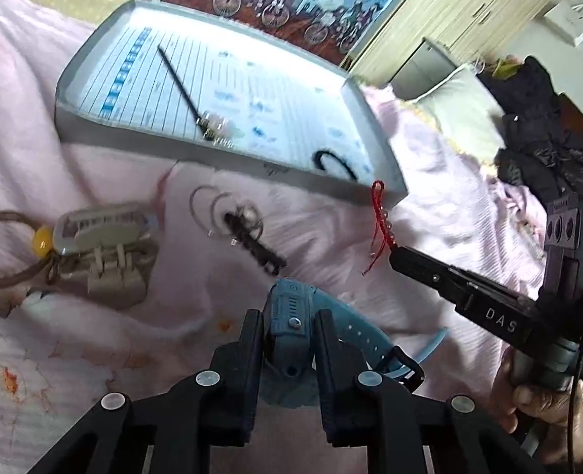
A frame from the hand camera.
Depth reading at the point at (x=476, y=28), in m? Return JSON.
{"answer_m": 1.000}

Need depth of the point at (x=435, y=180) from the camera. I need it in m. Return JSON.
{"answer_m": 0.432}

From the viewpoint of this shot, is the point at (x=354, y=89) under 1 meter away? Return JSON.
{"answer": true}

